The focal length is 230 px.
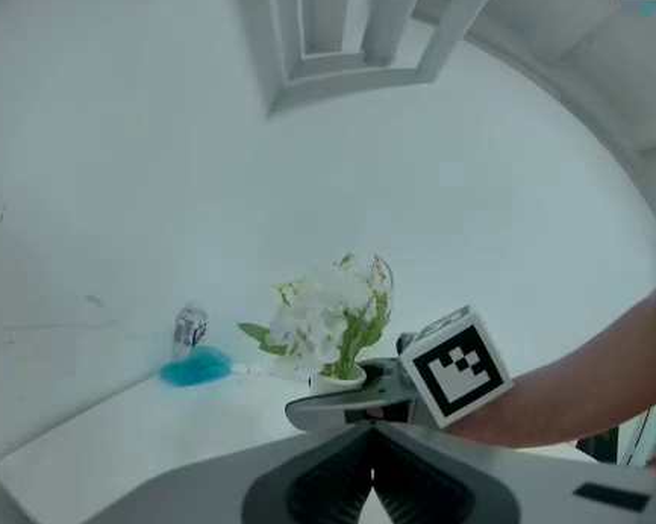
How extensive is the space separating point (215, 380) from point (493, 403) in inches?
23.46

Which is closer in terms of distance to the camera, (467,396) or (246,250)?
(467,396)

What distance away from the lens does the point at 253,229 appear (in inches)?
27.22

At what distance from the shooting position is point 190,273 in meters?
0.567

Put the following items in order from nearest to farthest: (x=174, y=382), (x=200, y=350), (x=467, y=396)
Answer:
(x=467, y=396)
(x=174, y=382)
(x=200, y=350)

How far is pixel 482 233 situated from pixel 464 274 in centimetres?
17.3

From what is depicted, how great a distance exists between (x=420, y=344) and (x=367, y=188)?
64.1cm

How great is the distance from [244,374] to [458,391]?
60.2 centimetres

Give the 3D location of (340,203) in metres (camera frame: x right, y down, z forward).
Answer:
(0.035, -0.179, 0.707)

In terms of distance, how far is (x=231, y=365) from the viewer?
22.85 inches

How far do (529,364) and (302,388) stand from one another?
2.888ft

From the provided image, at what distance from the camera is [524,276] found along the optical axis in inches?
26.86

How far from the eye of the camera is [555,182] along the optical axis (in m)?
0.756

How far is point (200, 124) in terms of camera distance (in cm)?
46.6

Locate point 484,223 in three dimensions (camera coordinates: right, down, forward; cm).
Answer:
(54.4, -15.9, 70.7)

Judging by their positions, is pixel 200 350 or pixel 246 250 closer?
pixel 200 350

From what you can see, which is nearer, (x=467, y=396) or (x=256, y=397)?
(x=467, y=396)

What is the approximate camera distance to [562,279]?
682 mm

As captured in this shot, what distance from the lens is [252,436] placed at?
0.325 meters

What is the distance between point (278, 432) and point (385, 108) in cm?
103.1

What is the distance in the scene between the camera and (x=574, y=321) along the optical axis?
65.4 cm

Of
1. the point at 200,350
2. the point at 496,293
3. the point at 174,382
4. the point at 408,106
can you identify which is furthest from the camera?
the point at 408,106

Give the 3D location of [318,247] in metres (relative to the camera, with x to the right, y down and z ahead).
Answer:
(-0.027, -0.042, 0.681)
